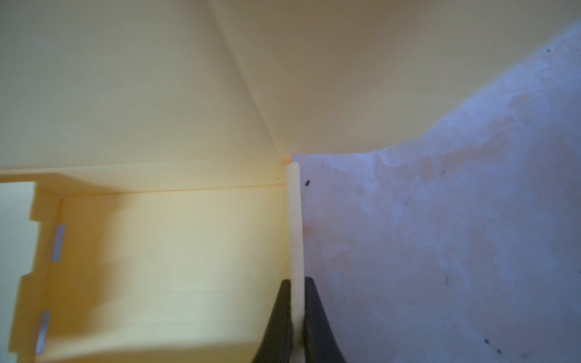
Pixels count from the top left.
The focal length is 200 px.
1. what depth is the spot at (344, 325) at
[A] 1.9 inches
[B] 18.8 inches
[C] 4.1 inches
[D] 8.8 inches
C
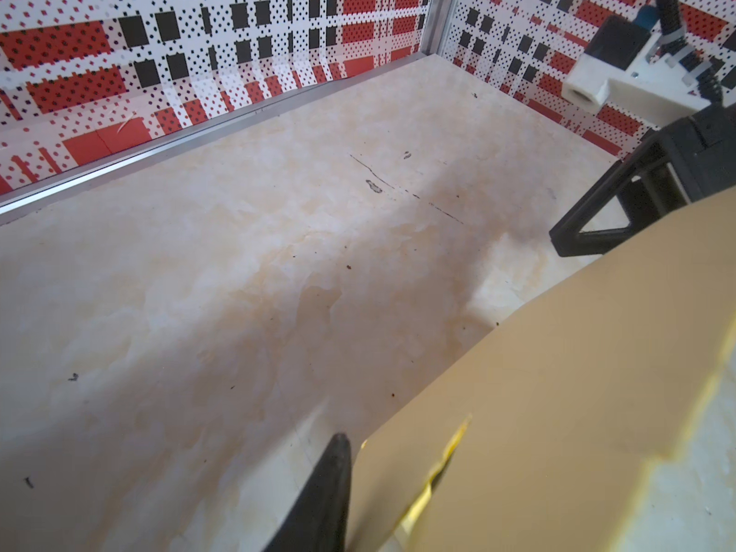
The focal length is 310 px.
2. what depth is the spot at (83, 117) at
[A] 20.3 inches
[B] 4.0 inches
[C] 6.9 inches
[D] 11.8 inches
D
